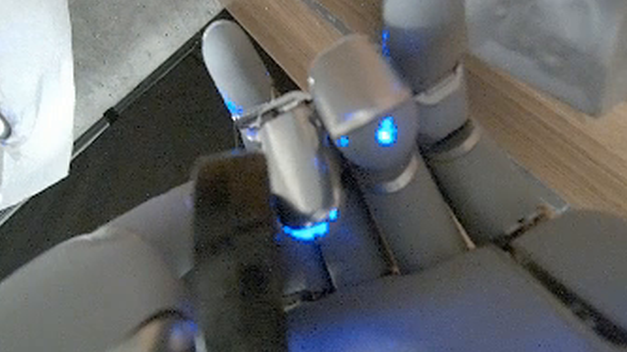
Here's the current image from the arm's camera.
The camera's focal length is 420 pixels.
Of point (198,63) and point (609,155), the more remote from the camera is point (198,63).
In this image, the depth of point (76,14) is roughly 80 cm.
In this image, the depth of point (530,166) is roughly 28 cm.
